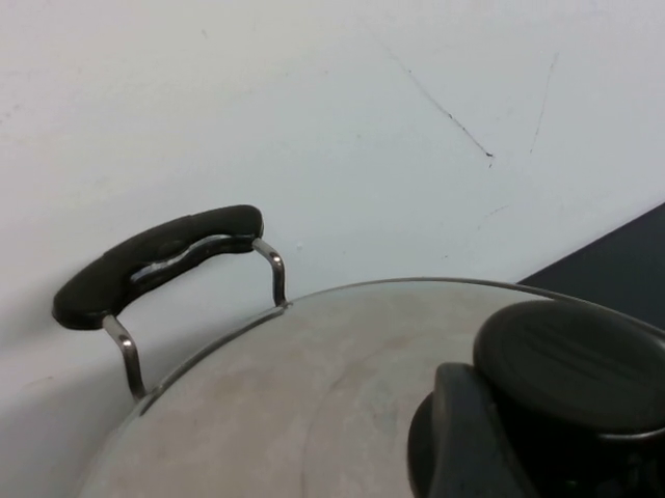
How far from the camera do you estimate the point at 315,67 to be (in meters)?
0.261

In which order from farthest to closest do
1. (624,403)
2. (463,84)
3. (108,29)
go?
1. (463,84)
2. (108,29)
3. (624,403)

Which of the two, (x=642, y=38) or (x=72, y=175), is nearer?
(x=72, y=175)

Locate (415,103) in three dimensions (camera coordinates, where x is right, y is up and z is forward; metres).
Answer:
(0.041, 0.072, 0.295)

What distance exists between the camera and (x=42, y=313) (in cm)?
24.0

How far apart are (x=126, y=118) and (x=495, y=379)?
0.570ft

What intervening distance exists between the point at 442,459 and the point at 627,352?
0.049 m

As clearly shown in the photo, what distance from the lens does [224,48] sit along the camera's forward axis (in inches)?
9.37

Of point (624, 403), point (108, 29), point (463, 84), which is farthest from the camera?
point (463, 84)

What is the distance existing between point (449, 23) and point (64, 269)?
0.648 feet

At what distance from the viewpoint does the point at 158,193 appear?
244 millimetres

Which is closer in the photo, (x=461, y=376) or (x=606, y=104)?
(x=461, y=376)

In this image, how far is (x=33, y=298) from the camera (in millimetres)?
236

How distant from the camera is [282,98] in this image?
25.8 centimetres

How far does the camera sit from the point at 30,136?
214 millimetres

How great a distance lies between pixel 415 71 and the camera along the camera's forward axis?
0.946ft

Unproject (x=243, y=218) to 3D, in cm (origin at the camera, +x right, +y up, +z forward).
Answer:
(-3.2, 1.4, 23.4)

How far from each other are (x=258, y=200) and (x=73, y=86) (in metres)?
0.085

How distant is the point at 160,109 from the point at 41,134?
1.65 inches

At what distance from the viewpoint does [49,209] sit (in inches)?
8.94

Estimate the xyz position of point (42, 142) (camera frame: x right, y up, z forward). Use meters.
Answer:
(-0.098, 0.039, 0.217)

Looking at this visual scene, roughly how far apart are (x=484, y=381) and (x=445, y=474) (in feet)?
0.103
